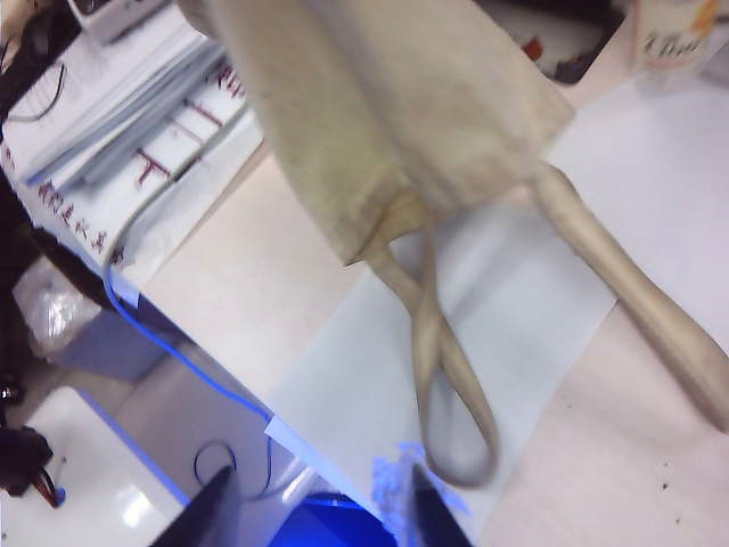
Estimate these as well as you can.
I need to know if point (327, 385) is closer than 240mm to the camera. No.
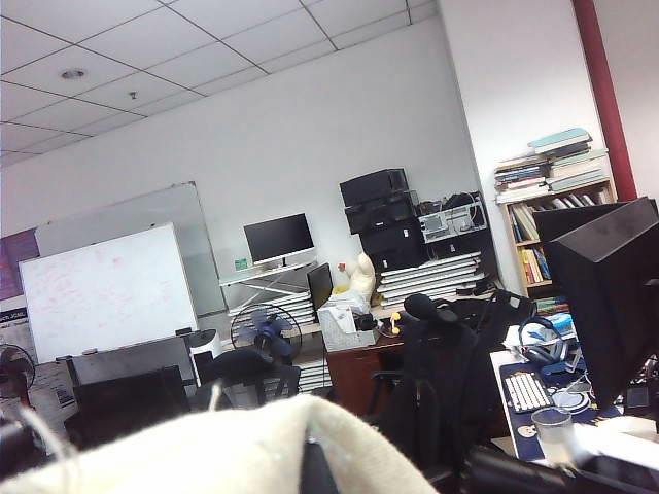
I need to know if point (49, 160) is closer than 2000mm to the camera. No.
